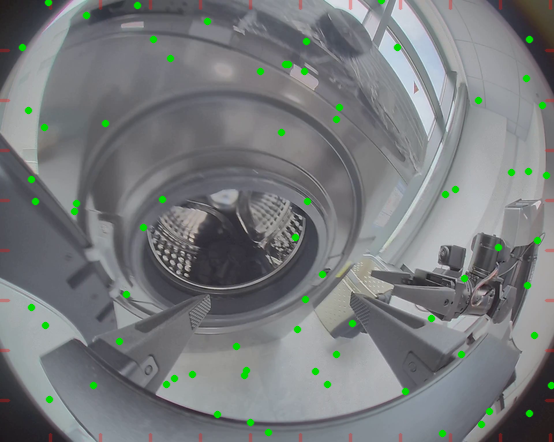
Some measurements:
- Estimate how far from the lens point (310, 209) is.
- Approximately 19.2 centimetres.
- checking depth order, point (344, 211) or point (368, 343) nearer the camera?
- Looks like point (344, 211).
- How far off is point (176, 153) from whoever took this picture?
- It's roughly 10.8 centimetres from the lens.
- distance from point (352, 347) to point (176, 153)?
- I get 99.8 centimetres.
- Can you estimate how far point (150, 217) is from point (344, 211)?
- I'd say 25.7 centimetres.
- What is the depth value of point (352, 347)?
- Its depth is about 59.4 centimetres.
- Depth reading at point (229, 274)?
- Point (229, 274) sits about 38.8 centimetres away.
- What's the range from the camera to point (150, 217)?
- It's 12.4 centimetres away.
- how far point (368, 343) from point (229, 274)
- The distance is about 90.4 centimetres.
